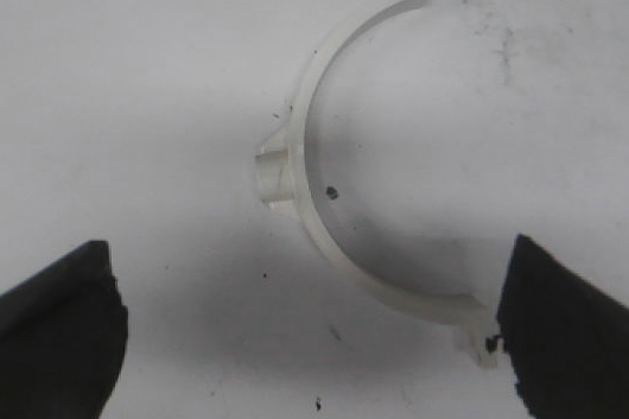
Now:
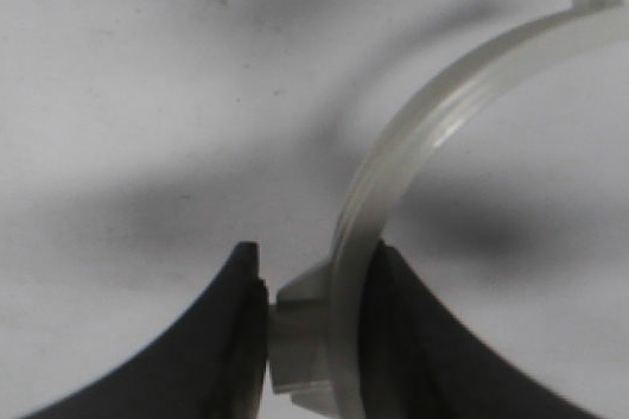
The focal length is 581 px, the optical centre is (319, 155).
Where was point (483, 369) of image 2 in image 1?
on the gripper
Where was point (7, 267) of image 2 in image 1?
[618, 89]
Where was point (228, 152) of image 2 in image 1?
out of view
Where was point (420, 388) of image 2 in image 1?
on the gripper
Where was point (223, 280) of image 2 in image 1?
on the gripper
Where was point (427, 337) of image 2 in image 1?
on the gripper
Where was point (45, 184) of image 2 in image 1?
out of view
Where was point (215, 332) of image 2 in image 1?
on the gripper
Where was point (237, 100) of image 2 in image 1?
out of view
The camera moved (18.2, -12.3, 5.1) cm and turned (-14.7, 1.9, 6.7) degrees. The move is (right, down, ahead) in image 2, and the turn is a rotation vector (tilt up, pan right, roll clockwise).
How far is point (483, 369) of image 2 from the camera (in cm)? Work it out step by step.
Match in image 1: it moves with the camera, so can't triangulate
Depth by eye ≈ 7.6 cm
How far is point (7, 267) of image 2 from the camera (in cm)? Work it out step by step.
Match in image 1: (618, 89)
Lens distortion: small
Without the rotation = (618, 89) rotated by (14.7, -1.9, -6.7) degrees = (595, -104)
Parallax in x = 595 - 7 = 588 px
Pixels from centre = 595 - 319 = 276 px
Depth = (focal length * move right - pixels from centre * move ahead) / parallax = (581 * 18.2 - 276 * 5.1) / 588 = (10574.2 - 1407.6) / 588 = 9166.6 / 588 = 15.6 cm
